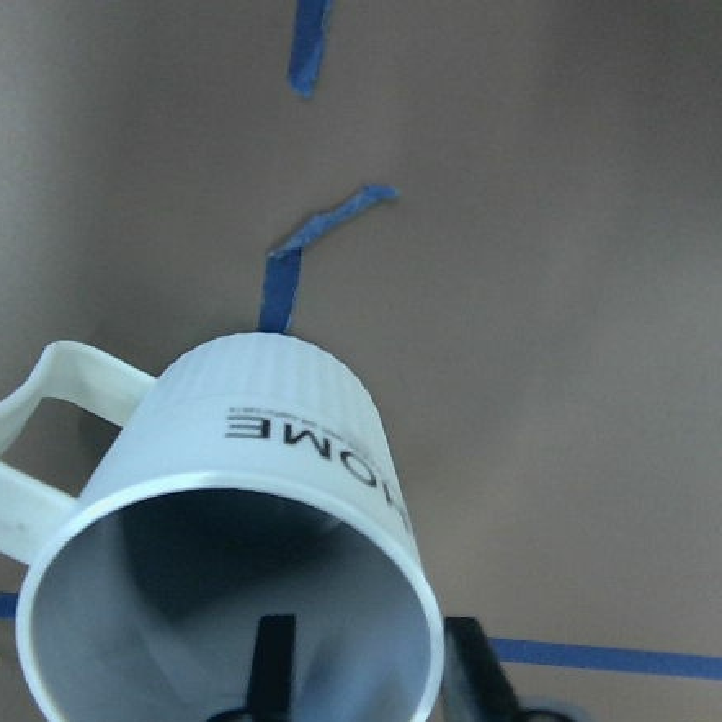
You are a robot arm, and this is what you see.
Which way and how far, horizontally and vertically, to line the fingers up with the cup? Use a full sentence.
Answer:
To aim the arm at the cup, jog it 37 mm to the left and 7 mm up.
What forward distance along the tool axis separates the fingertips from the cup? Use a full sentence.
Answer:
The remaining forward travel before the fingers are even with the cup is 108 mm.
